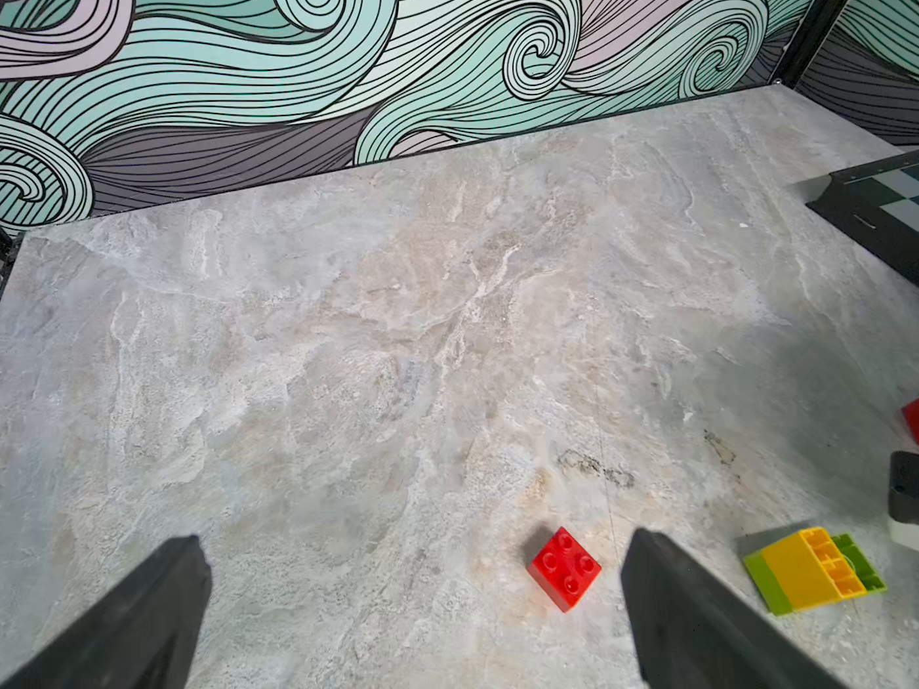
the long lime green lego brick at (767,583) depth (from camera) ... 28.3 cm
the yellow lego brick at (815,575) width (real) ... 3.9 cm
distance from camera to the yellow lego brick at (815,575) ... 25.8 cm
